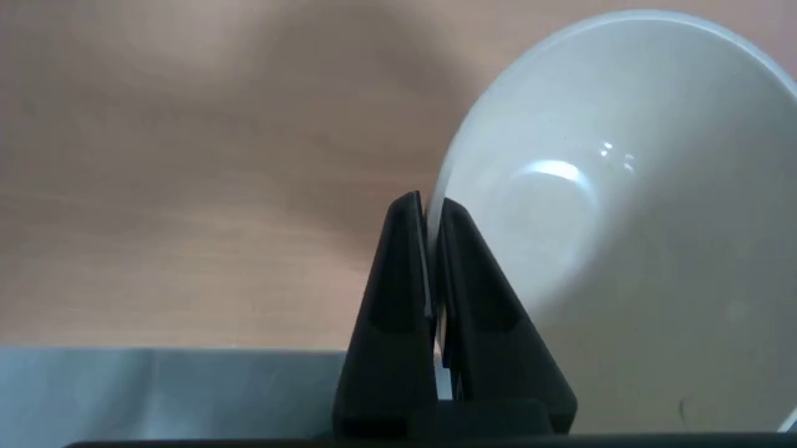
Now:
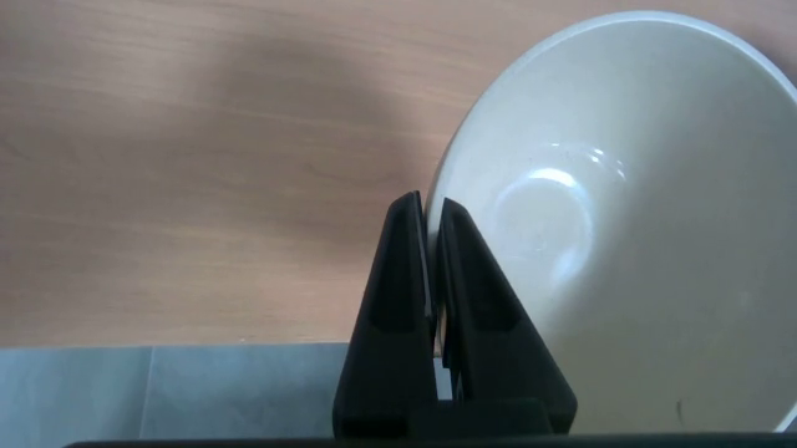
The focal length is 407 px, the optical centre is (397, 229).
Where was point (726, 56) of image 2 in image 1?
moved
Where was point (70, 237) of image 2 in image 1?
[23, 221]
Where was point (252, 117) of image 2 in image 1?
[253, 75]
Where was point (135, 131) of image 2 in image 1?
[106, 88]
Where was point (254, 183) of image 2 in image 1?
[252, 160]
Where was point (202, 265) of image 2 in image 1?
[185, 262]
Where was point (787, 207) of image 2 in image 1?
out of view
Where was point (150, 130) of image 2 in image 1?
[125, 87]
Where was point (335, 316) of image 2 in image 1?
[343, 329]
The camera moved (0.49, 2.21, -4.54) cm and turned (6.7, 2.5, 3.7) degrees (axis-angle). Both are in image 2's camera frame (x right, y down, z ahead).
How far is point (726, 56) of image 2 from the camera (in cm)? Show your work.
In image 1: it moved, so can't triangulate
Depth ≈ 12.7 cm
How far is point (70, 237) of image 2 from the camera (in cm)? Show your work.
In image 1: (23, 221)
Lens distortion: small
With the camera's turn undone = (23, 221) rotated by (-6.7, -2.5, -3.7) degrees = (-13, 295)
Parallax in x = -13 - 70 = -83 px
Pixels from centre = -13 - 397 = -410 px
Depth = (focal length × move right - pixels from centre × move ahead) / parallax = (407 × 0.49 - (-410) × (-4.54)) / (-83) = (199.43 - 1861.4) / (-83) = -1661.97 / (-83) = 20.0 cm
